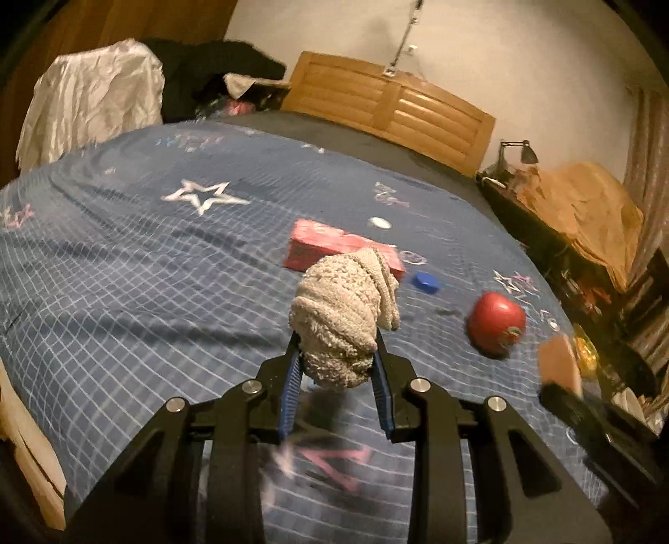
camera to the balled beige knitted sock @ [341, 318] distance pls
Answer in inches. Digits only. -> 3.7
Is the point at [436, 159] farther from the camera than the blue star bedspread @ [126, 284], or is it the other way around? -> point at [436, 159]
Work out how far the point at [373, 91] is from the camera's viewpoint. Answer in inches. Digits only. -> 57.6
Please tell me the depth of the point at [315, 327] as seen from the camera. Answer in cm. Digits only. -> 9.5
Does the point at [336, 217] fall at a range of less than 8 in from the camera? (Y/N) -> N
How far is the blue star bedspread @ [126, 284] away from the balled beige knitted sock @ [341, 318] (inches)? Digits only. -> 8.8
